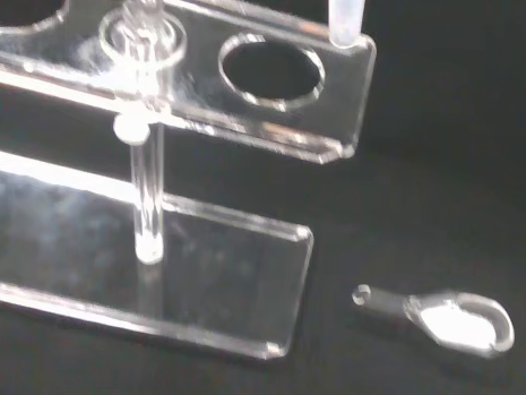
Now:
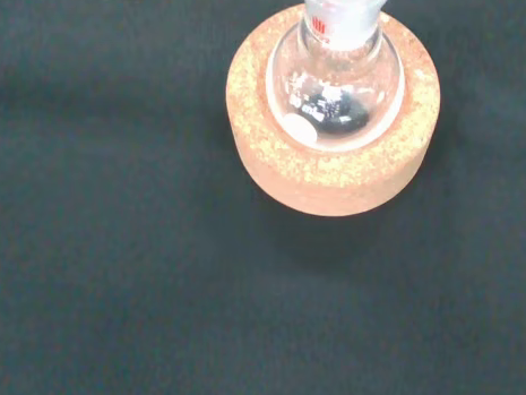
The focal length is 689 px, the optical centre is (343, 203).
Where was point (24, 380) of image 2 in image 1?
out of view
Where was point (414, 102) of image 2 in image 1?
out of view
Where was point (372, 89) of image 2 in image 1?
out of view
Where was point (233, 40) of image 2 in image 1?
out of view
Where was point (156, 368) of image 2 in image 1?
out of view
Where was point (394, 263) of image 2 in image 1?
out of view
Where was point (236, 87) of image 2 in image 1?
out of view
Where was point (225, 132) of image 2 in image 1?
out of view
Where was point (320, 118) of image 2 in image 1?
out of view
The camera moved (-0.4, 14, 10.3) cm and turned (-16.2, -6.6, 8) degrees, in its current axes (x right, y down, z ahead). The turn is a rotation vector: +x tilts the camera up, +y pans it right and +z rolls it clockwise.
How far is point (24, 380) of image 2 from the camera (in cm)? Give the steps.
Same point in image 1: out of view, so can't triangulate
Depth ~ 23.9 cm
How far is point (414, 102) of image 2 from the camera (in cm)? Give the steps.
Same point in image 1: out of view, so can't triangulate
Depth ~ 25.0 cm
